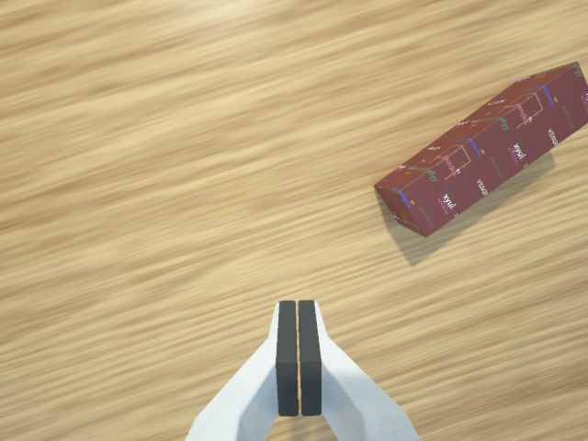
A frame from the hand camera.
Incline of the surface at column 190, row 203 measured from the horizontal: 0°
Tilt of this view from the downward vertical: 13°
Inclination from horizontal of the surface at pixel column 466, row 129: 90°
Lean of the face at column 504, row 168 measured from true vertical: 90°
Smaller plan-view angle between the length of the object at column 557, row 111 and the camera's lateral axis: 36°
